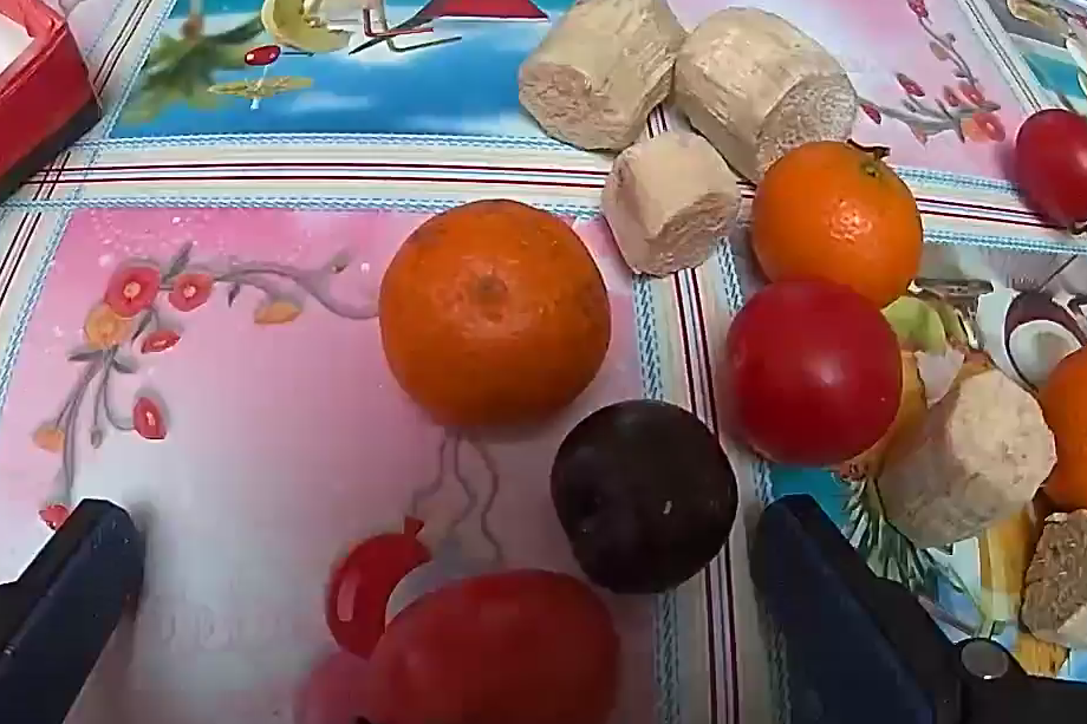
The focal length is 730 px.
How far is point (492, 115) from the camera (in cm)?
16.4
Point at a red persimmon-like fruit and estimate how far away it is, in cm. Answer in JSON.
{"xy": [482, 683], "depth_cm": 8.0}
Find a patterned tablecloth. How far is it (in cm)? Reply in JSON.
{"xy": [269, 370], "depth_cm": 12.8}
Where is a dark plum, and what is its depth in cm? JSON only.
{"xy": [644, 496], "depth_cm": 9.3}
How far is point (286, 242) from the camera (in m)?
0.14
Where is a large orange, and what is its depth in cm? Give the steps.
Location: (494, 313)
Endpoints: (380, 332), (607, 298)
Size in the image = sqrt((607 - 380)^2 + (332 - 298)^2) = 230 px
True size: about 3.4 cm
Depth = focal length * true size / size in the image = 730 * 3.4 / 230 = 10.8 cm
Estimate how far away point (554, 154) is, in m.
0.16
